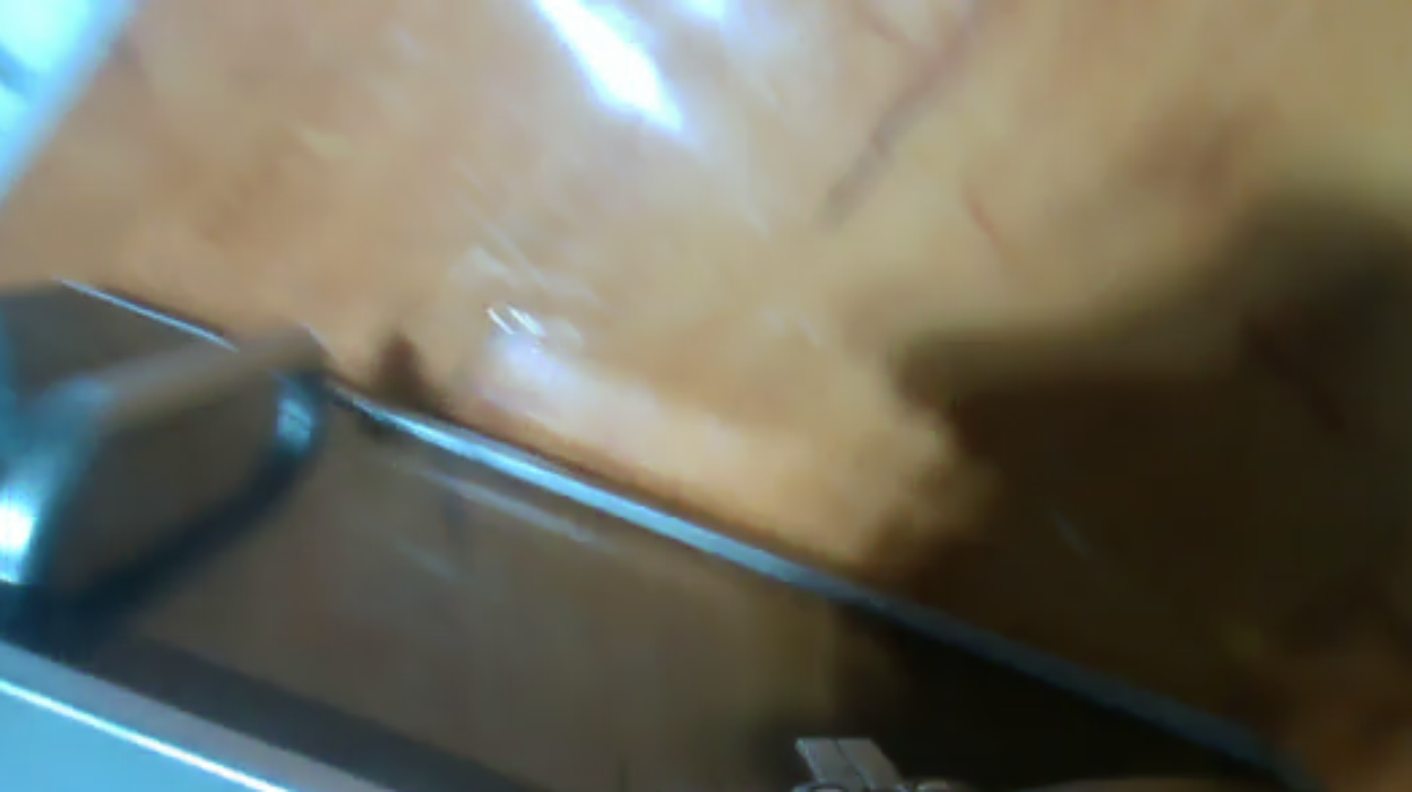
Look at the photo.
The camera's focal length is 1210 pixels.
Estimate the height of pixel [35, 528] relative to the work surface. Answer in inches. It's 9.0 inches up.
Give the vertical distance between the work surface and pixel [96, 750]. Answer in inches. Its height is 10.5 inches.
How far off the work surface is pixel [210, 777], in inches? It's 10.5 inches up.
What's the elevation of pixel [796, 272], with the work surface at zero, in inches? It's 0.0 inches up.
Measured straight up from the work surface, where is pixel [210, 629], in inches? It's 8.6 inches up.
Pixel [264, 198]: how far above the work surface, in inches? Its height is 0.0 inches.
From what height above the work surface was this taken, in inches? The camera is at 17.1 inches.
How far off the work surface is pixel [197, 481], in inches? It's 6.8 inches up.
